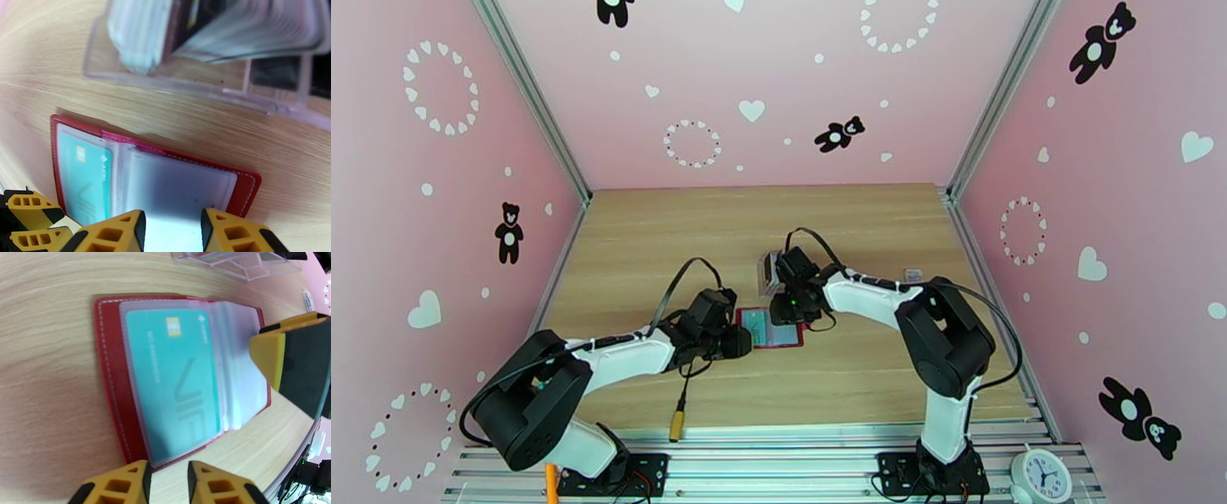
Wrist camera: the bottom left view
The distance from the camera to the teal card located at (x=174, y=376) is 9.7 centimeters.
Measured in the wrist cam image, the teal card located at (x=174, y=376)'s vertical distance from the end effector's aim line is 4.2 centimeters up.
